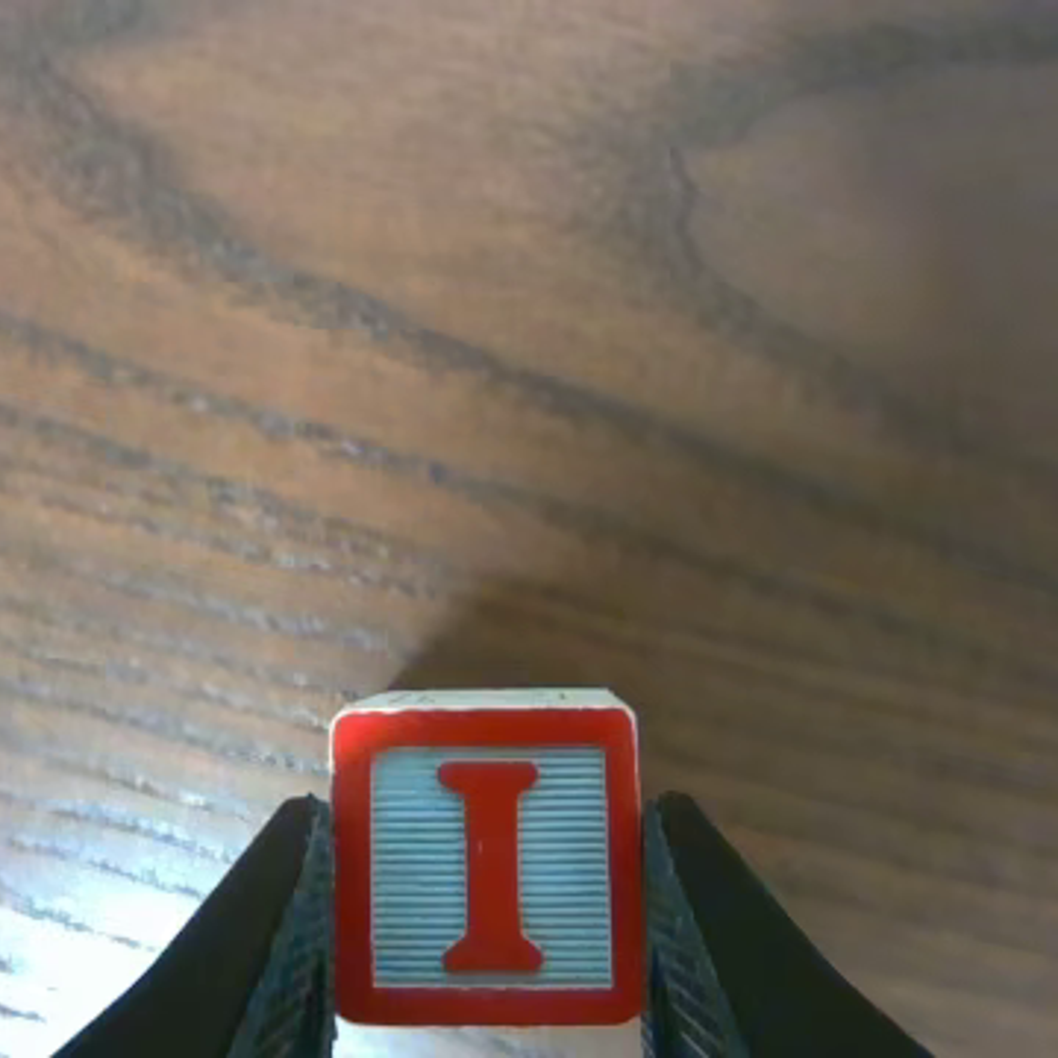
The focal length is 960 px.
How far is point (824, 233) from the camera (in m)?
0.126
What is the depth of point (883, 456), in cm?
12.2
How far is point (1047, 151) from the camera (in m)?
0.126
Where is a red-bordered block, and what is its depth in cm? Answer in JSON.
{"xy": [486, 777], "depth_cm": 8.7}
